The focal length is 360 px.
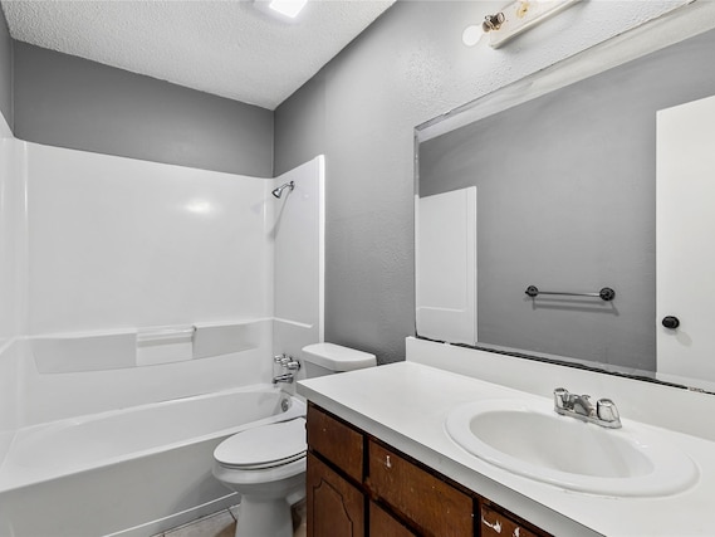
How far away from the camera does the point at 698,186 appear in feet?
2.97

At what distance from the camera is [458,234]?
148 cm

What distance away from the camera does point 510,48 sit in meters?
1.28

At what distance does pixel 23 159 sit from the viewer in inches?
77.3

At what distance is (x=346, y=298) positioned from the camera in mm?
2054

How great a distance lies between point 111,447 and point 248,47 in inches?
96.7

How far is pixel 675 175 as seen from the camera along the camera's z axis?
37.0 inches

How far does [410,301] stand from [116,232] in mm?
1904

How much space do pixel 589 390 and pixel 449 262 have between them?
2.11 ft

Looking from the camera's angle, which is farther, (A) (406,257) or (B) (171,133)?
(B) (171,133)

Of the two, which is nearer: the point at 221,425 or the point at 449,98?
the point at 449,98

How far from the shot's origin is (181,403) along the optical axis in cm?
234

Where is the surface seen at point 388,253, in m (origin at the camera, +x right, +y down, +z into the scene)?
(0.15, -0.07, 1.77)

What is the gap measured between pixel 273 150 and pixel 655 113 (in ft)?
8.04

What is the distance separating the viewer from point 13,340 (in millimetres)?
1789

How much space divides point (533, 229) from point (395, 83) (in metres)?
0.98

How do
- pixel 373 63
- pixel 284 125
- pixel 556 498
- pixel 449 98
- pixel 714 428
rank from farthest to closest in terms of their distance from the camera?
pixel 284 125
pixel 373 63
pixel 449 98
pixel 714 428
pixel 556 498

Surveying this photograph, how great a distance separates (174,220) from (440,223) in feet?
6.07

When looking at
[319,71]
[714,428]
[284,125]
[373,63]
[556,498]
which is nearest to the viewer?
[556,498]

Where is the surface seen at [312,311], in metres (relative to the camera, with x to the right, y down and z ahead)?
(-0.30, 0.28, 2.33)

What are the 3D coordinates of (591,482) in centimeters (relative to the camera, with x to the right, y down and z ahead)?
(42, 38, 67)

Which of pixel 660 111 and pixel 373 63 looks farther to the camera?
pixel 373 63

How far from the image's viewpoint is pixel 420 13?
1597mm
